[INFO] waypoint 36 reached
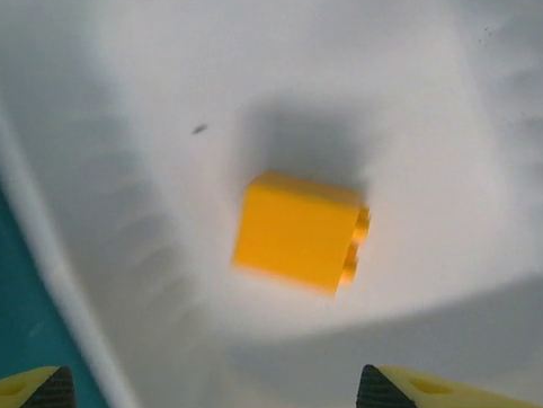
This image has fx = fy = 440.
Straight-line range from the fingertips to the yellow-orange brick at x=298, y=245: 73 mm.
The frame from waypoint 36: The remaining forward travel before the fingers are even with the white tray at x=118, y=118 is 120 mm.
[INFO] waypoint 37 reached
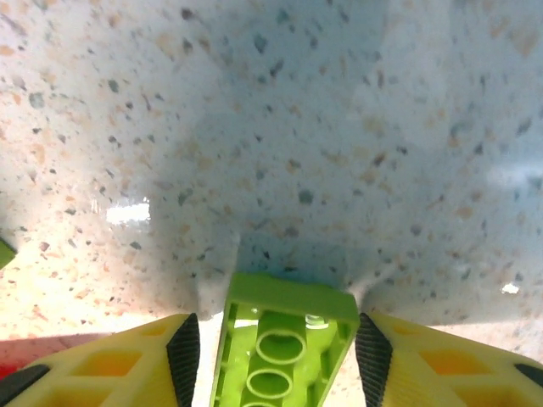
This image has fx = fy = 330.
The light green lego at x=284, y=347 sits 7 mm from the gripper's fingertips.
